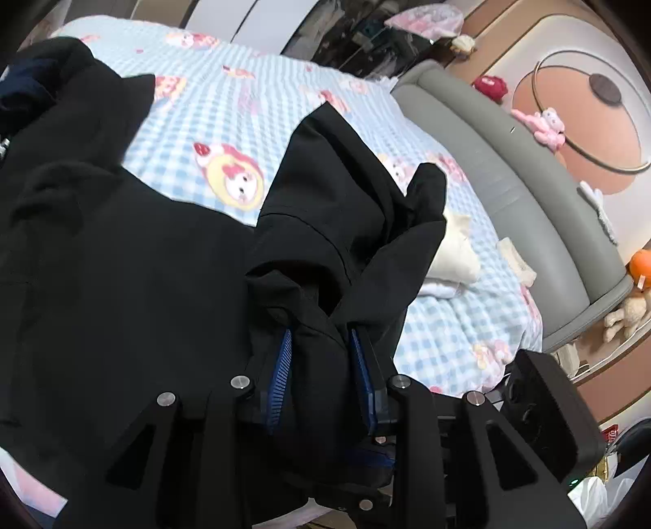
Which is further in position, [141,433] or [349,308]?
[349,308]

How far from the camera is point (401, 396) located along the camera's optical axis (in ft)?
0.250

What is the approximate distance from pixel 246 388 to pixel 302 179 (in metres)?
0.116

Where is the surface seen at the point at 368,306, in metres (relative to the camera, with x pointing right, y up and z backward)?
(0.025, -0.018, -0.130)

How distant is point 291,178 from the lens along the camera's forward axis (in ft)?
0.470

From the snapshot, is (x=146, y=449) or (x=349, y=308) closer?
(x=146, y=449)

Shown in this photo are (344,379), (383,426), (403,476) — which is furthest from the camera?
(344,379)

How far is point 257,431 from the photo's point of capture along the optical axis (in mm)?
69

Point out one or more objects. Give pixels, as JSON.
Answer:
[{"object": "blue checked bedspread", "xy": [228, 118]}, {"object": "black garment", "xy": [134, 285]}]

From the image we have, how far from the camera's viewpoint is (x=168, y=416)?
0.203 feet

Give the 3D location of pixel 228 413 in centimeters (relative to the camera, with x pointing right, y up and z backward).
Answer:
(-3.0, -4.6, -6.7)

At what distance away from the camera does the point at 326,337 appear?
11.6 centimetres

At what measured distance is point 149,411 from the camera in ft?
0.200

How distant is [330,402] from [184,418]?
64 mm

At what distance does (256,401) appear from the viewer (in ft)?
0.251

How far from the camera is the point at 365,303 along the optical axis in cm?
13.0
